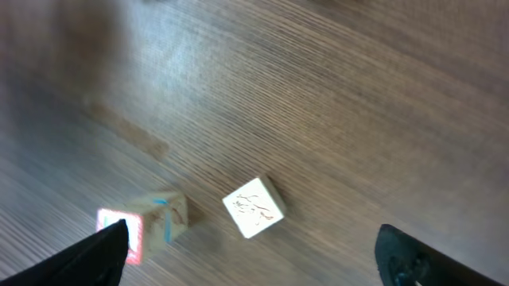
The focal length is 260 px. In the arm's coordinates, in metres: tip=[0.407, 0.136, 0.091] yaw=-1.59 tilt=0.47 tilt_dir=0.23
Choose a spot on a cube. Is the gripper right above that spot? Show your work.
Cube: at (255, 206)
Going straight down, the gripper lands at: (266, 199)
Gap right in the image ≈ -0.007 m
Gap up in the image ≈ -0.004 m
Image right, in the arm's axes = (cos(yaw), sin(yaw)) = (cos(-1.59), sin(-1.59)) = (-0.019, -1.000)
Image up, in the arm's axes = (-sin(yaw), cos(yaw)) = (1.000, -0.019)
Move = gap right · image right + gap up · image up = -0.007 · (-0.019, -1.000) + (-0.004) · (1.000, -0.019) = (-0.004, 0.007) m
Goal = tip + move = (0.407, 0.136) + (-0.004, 0.007) = (0.403, 0.143) m
Length of the move = √((-0.004)² + 0.007²) = 0.008 m
Lined up (within 0.02 m)? 0.008 < 0.02, so yes
